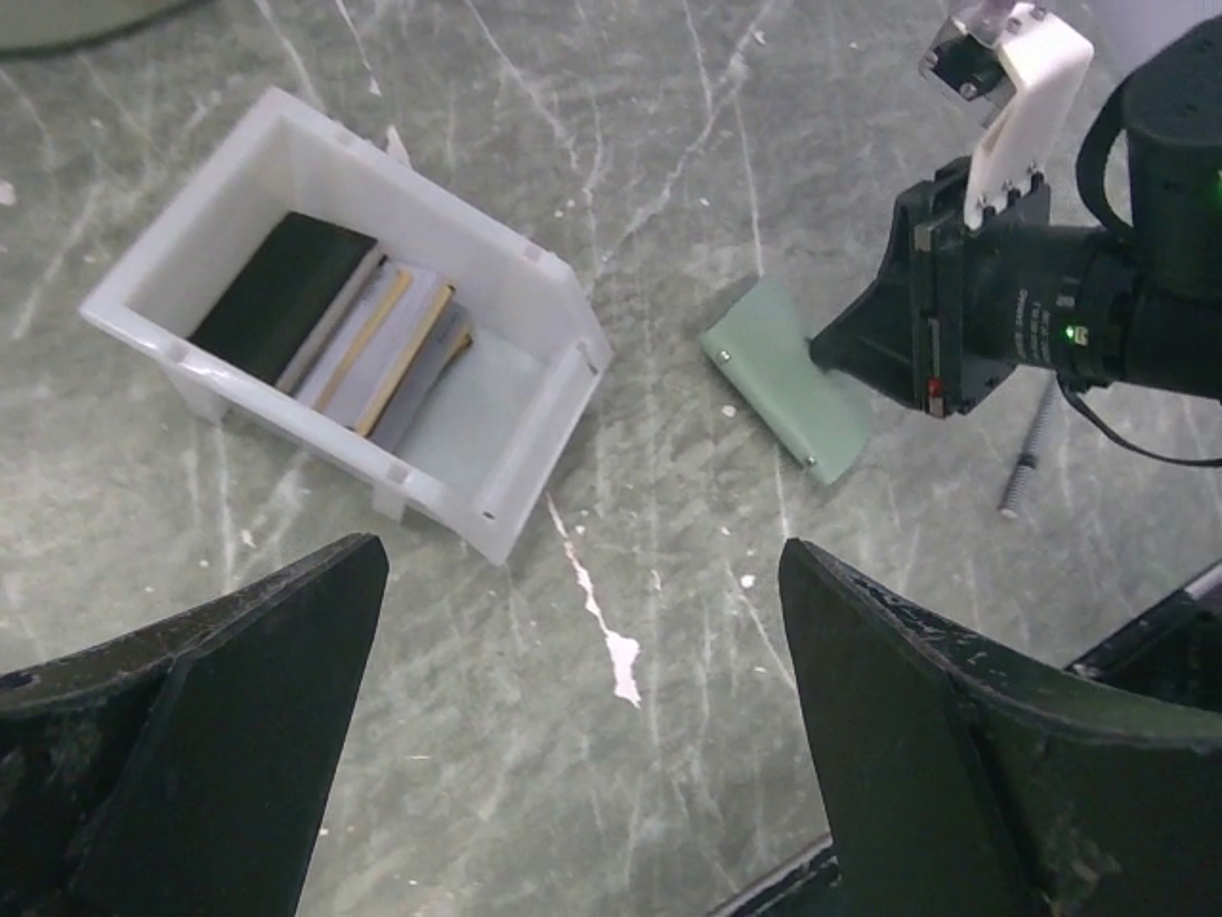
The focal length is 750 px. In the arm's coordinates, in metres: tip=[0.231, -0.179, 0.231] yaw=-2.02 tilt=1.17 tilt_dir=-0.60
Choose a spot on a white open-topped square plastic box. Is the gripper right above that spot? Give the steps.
White open-topped square plastic box: at (478, 457)
Spot straight below the gripper: (460, 621)
Offset right in the picture: about 0.003 m
Offset up in the picture: about 0.080 m
Picture right, in the arm's axes = (cos(yaw), sin(yaw)) = (cos(-2.02), sin(-2.02)) = (-0.434, -0.901)
Picture up, in the arm's axes = (-sin(yaw), cos(yaw)) = (0.901, -0.434)
Move = offset right * picture right + offset up * picture up = 0.003 * (-0.434, -0.901) + 0.080 * (0.901, -0.434) = (0.071, -0.037) m
Target = tip + move = (0.231, -0.179) + (0.071, -0.037) = (0.302, -0.216) m
Distance to move = sqrt(0.071^2 + (-0.037)^2) = 0.080 m
Lined up (within 0.02 m)? 0.080 >= 0.02, so no
